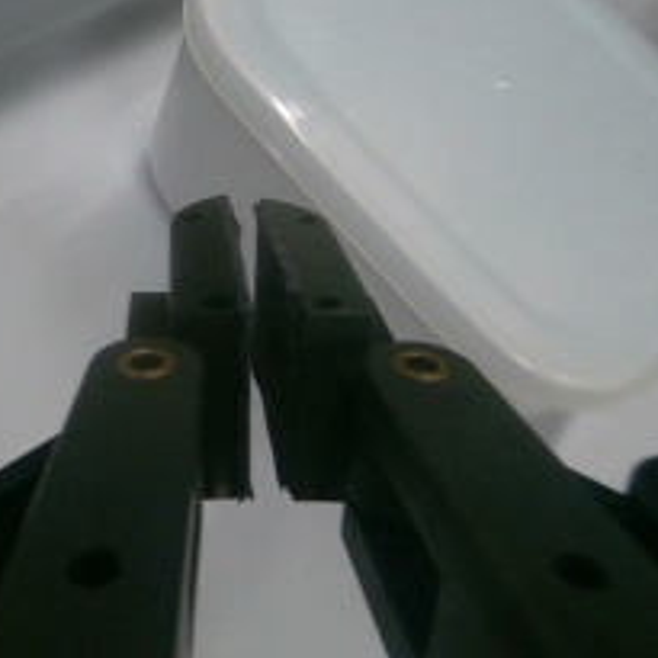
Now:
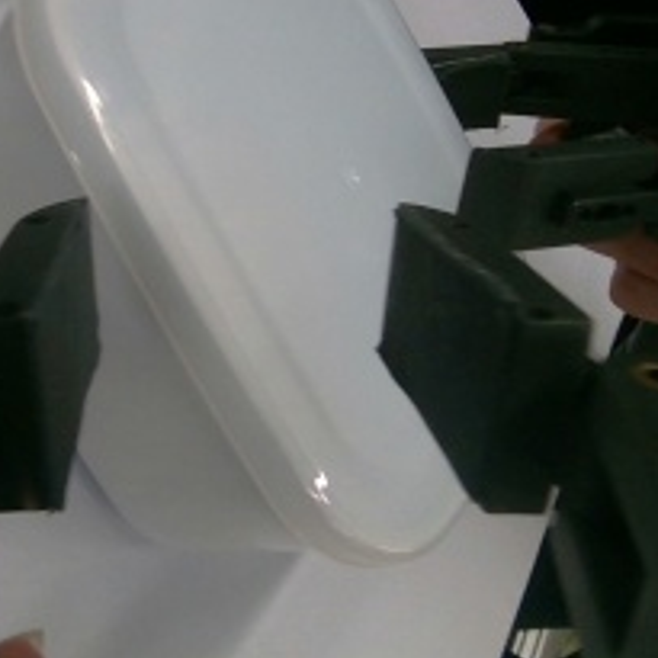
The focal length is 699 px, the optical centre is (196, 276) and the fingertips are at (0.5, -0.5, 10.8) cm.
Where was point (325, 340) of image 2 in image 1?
[497, 228]
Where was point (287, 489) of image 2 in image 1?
[498, 364]
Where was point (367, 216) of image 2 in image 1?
[521, 112]
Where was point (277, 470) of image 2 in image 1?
[483, 349]
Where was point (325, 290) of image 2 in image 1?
[493, 190]
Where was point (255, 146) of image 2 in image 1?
[405, 85]
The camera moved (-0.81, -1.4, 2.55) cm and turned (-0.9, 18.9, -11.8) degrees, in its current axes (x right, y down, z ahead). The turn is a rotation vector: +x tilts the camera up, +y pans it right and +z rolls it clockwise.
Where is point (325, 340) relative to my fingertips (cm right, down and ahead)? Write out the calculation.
In image 1: (497, 228)
Lens distortion: small
With the camera's turn undone = (497, 228) rotated by (0.9, -18.9, 11.8) degrees = (255, 256)
Parallax in y = 256 − 340 = -84 px
Pixels from centre = 256 − 276 = -20 px
Depth = (focal length × move down − pixels from centre × move ahead) ÷ parallax = (699 × (-1.4) − (-20) × 2.55) ÷ (-84) = (-978.6 − (-51)) ÷ (-84) = -927.6 ÷ (-84) = 11.0 cm
Right of the camera = (x − centre x) × depth ÷ focal length = (325 − 196) × 11.0 ÷ 699 = 2.0 cm
Down from the camera = (y − centre y) × depth ÷ focal length = (340 − 276) × 11.0 ÷ 699 = 1.0 cm
From the fingertips = (right, down, depth) − fingertips = (2.0, 1.0, 11.0) − (0.5, -0.5, 10.8) = (1.5, 1.5, 0.2) cm
Between the fingers? maybe
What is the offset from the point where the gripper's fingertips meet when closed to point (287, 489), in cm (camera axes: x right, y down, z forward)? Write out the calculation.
In image 1: (498, 364)
Lens distortion: small
With the camera's turn undone = (498, 364) rotated by (0.9, -18.9, 11.8) degrees = (231, 379)
Parallax in y = 379 − 489 = -110 px
Pixels from centre = 379 − 276 = 103 px
Depth = (focal length × move down − pixels from centre × move ahead) ÷ parallax = (699 × (-1.4) − 103 × 2.55) ÷ (-110) = (-978.6 − 262.65) ÷ (-110) = -1241.25 ÷ (-110) = 11.3 cm
Right of the camera = (x − centre x) × depth ÷ focal length = (287 − 196) × 11.3 ÷ 699 = 1.5 cm
Down from the camera = (y − centre y) × depth ÷ focal length = (489 − 276) × 11.3 ÷ 699 = 3.4 cm
From the fingertips = (right, down, depth) − fingertips = (1.5, 3.4, 11.3) − (0.5, -0.5, 10.8) = (1.0, 3.9, 0.5) cm
Between the fingers? no
